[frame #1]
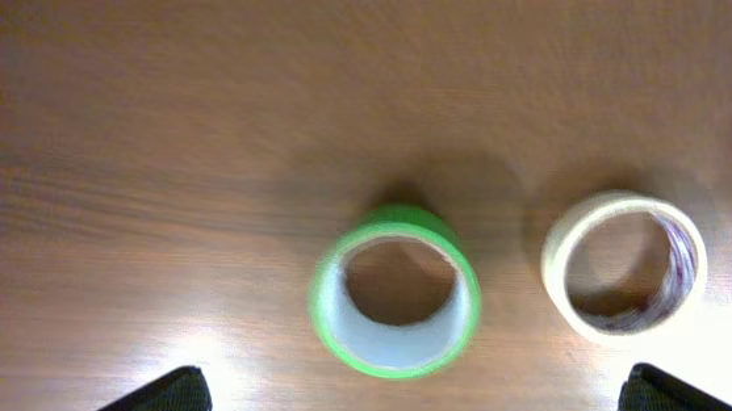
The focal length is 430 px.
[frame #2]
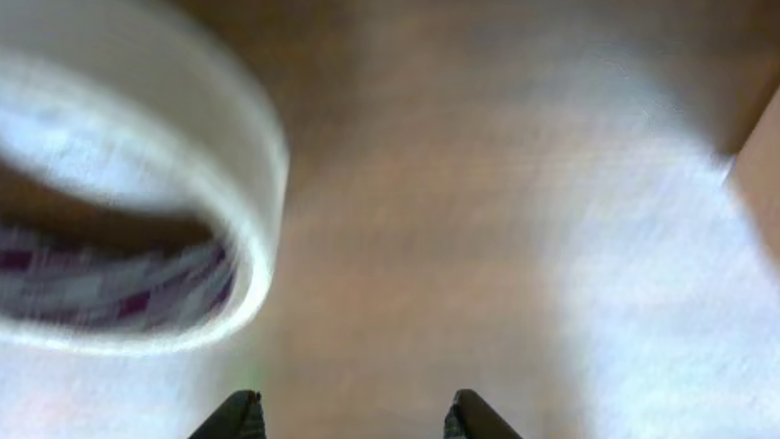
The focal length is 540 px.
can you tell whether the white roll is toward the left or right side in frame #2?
left
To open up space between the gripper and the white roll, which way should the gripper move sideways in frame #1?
left
